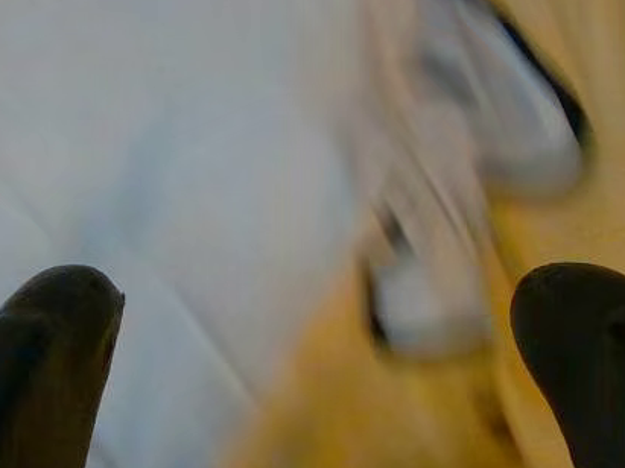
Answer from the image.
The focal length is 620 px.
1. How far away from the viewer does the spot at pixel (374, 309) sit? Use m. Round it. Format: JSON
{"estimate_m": 0.21}
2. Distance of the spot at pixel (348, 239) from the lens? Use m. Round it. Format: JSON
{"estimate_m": 0.23}
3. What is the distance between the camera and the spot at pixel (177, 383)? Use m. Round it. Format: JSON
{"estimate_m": 0.22}
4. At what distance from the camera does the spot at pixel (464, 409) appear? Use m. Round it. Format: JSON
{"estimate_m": 0.19}
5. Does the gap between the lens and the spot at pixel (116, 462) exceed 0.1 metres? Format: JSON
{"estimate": true}
